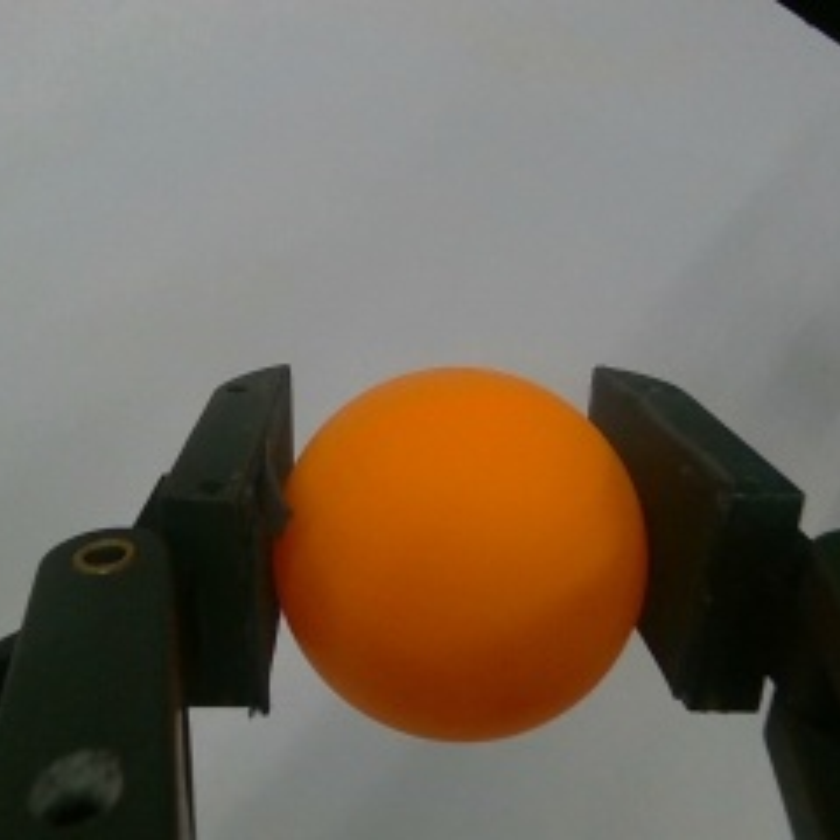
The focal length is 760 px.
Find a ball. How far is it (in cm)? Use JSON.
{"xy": [460, 547], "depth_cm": 7.9}
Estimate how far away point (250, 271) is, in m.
0.251
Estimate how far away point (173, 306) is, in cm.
24.1
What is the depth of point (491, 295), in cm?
26.5
